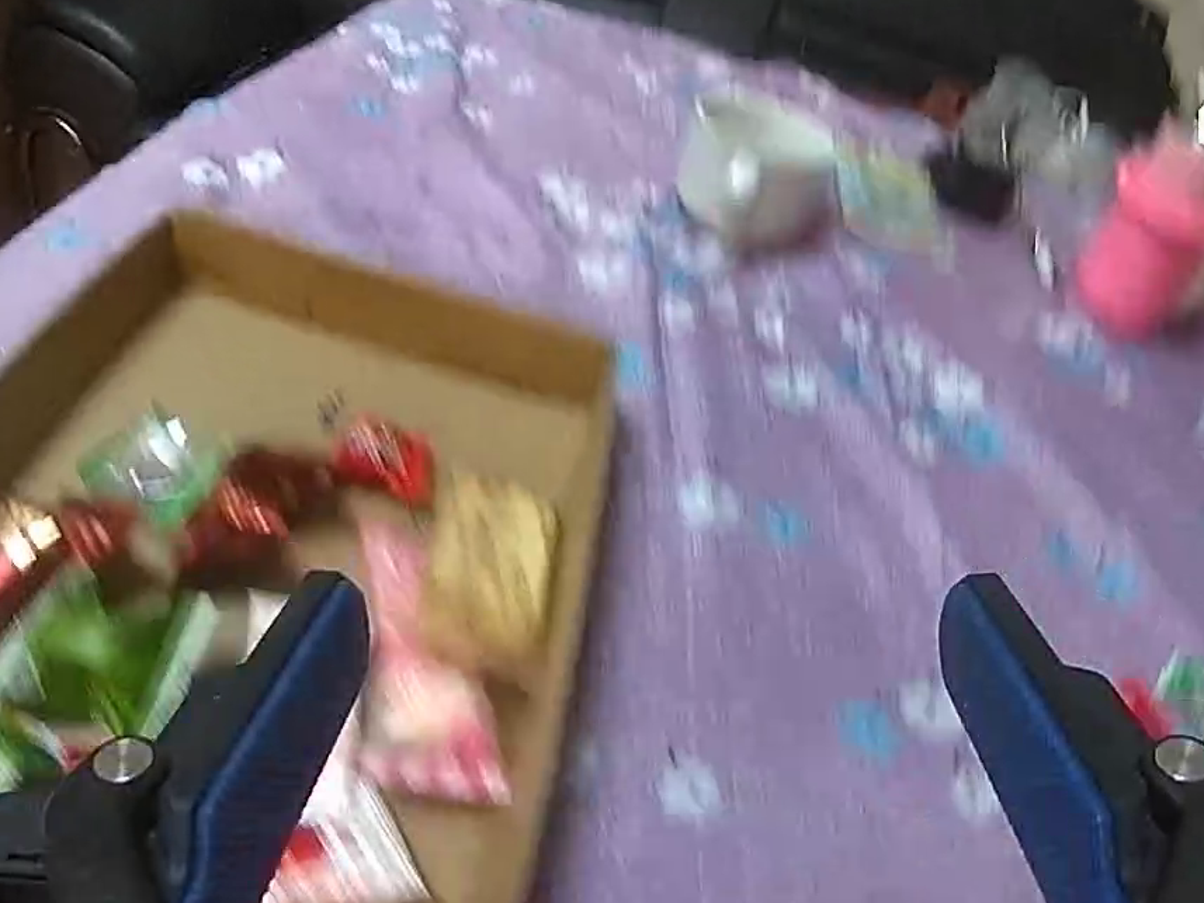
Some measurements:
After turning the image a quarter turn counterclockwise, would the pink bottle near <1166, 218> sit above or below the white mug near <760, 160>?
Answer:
above
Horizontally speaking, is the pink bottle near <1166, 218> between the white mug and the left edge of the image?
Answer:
no
